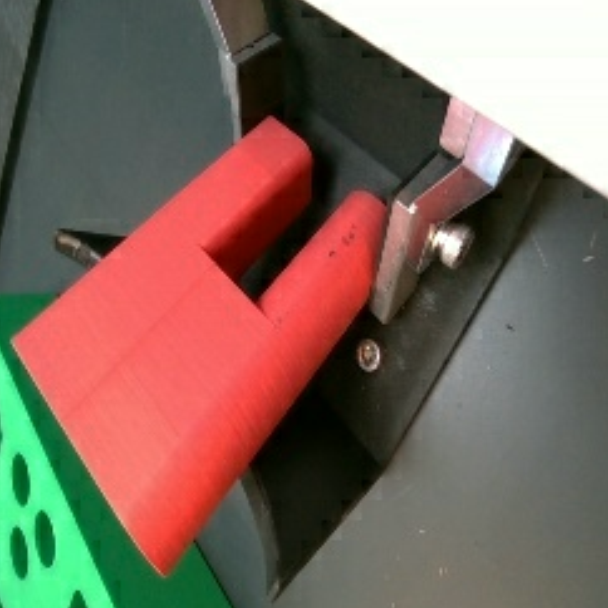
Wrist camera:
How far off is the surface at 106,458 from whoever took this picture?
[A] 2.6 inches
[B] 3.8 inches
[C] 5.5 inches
[B] 3.8 inches
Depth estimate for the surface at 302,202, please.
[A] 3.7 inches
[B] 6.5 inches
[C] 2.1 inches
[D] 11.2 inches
[B] 6.5 inches
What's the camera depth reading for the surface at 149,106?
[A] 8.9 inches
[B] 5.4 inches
[A] 8.9 inches
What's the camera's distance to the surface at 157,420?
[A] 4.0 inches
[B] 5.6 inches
[A] 4.0 inches
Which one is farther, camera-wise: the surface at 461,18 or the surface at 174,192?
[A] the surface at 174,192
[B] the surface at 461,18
[A] the surface at 174,192
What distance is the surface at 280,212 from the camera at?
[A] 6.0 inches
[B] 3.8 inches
[A] 6.0 inches
